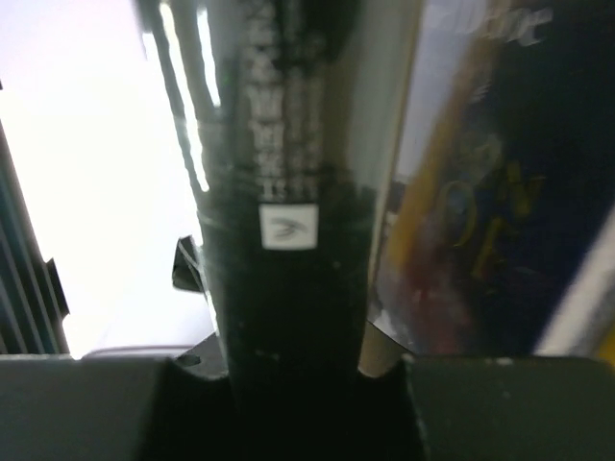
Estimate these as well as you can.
> Distance from the point at <346, 341> to the point at <54, 63>? (in millimeters) Just the number.
856
> Judge whether the point at <346, 341> lies more than 40 mm away from the camera.
Yes.
> Between the point at <127, 59> and the point at <92, 15>, how far is it? (in millimeters) Just the number.
84
> How far away does the point at <250, 323> sit from the point where this was shot? (in millimeters) Just the number.
63
> Please identify which of the point at <63, 182> and the point at <160, 271> is nearest the camera.
point at <63, 182>
